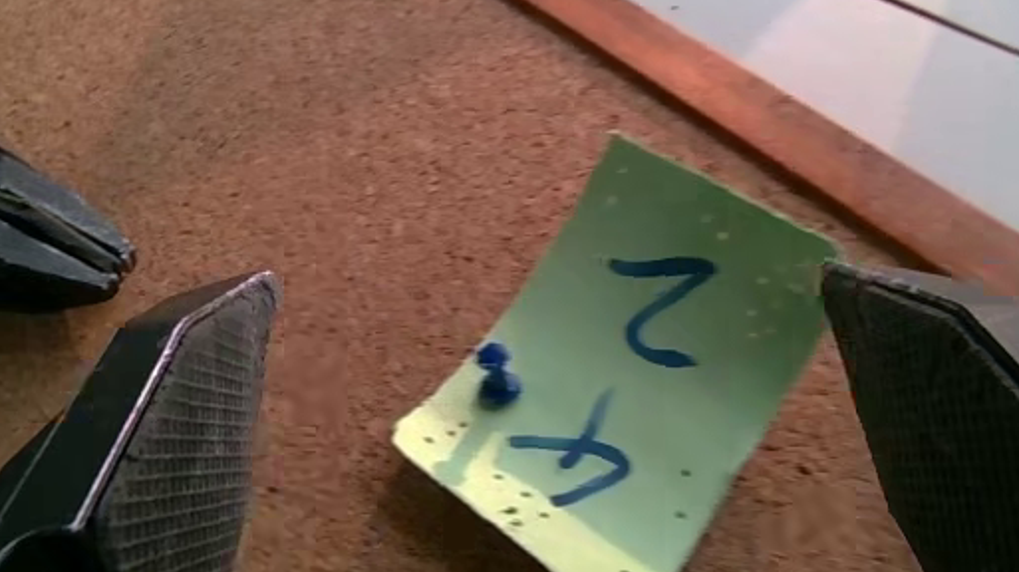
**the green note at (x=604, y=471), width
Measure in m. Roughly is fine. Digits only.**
0.07

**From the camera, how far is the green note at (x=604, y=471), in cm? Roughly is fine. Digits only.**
13

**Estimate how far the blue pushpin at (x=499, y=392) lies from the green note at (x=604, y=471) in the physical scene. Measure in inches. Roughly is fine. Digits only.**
1

